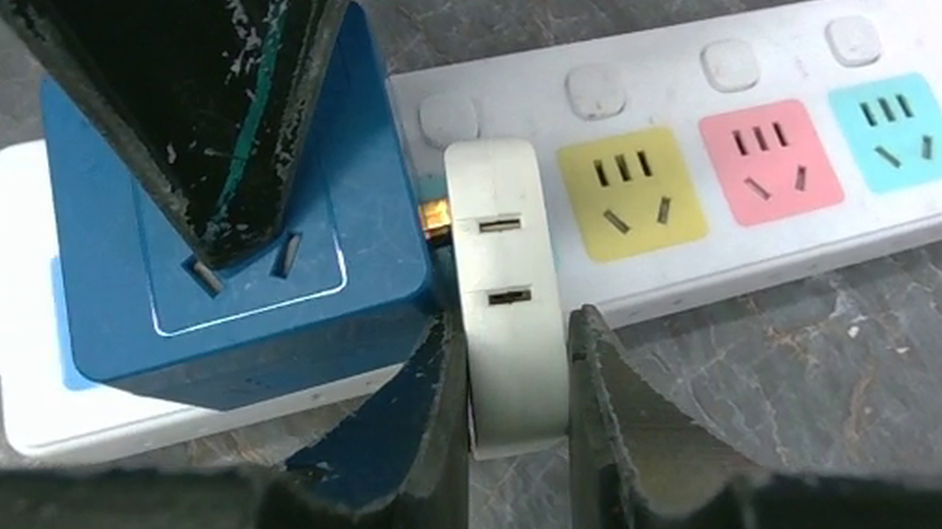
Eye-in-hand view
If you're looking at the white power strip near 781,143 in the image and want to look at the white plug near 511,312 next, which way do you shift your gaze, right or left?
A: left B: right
A: left
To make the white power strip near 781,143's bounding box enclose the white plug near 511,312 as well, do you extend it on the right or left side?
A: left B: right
A: left
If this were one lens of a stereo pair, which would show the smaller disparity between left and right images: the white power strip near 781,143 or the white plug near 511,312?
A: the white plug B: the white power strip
B: the white power strip
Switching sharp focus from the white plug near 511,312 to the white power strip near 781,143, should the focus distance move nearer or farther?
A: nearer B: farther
B: farther
